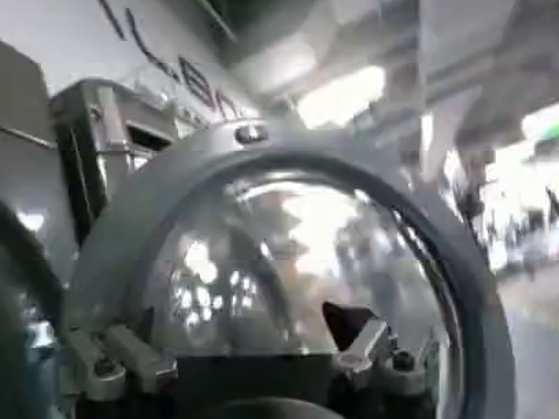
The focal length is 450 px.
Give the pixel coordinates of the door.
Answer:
[304, 269]

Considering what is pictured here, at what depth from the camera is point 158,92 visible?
3320 mm

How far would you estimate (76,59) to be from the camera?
2356mm

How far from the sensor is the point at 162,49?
3.727 m

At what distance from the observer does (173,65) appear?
3.862 m
